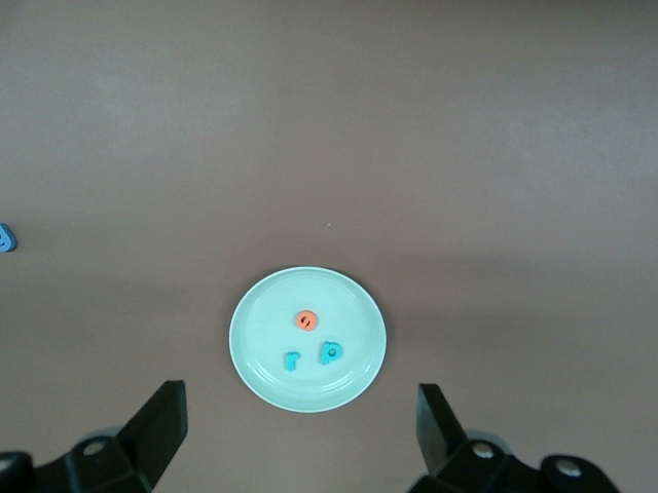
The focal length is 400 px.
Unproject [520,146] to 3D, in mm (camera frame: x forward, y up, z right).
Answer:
(479, 124, 229)

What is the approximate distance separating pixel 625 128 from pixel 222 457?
0.681m

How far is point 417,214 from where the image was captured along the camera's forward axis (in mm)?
494

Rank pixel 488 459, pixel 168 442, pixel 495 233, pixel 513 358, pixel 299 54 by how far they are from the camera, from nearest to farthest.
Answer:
pixel 488 459, pixel 168 442, pixel 299 54, pixel 495 233, pixel 513 358

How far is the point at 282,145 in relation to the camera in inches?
18.78

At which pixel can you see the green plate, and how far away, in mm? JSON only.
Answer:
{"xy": [263, 348], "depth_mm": 522}

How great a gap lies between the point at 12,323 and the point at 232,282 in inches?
11.76

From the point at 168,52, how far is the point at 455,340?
50.2 cm

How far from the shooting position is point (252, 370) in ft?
1.704

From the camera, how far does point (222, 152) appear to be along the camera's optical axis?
47.8 cm

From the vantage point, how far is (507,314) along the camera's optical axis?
0.521 m

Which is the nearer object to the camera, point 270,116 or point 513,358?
point 270,116

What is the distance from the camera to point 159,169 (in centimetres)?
48.2

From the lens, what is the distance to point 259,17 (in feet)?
1.474

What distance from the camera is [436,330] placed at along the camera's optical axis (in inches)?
20.65

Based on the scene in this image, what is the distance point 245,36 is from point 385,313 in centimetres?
37.6

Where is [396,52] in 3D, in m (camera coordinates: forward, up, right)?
(0.458, 0.226, 0.075)

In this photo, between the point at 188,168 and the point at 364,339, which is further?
the point at 364,339
